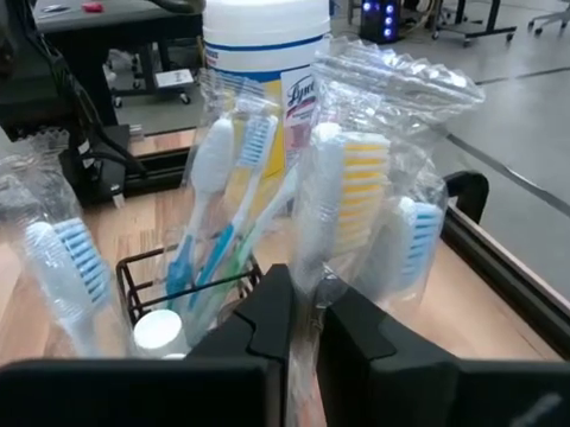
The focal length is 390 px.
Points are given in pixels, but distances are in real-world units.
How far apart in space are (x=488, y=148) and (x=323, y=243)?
2706mm

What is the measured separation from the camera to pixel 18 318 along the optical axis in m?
0.312

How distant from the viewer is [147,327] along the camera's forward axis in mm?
178

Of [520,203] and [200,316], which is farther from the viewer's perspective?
[520,203]

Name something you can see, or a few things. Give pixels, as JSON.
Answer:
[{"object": "wrapped yellow-bristled toothbrush", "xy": [352, 191]}]

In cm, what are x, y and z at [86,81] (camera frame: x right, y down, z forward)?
(-41.4, -27.5, 77.3)

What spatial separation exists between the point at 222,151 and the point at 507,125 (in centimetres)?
305.1

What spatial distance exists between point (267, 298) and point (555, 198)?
91.12 inches

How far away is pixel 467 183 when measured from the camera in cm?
40.5

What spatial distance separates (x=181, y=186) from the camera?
480 millimetres

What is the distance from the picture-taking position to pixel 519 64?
3.830 m

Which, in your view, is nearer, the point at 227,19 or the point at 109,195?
the point at 227,19

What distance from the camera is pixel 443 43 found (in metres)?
4.676

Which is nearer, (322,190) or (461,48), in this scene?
(322,190)

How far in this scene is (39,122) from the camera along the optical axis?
15.04 inches

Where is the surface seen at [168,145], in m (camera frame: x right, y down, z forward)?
(-0.177, -0.103, 0.573)

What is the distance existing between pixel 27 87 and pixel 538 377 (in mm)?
434

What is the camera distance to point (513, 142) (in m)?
2.494
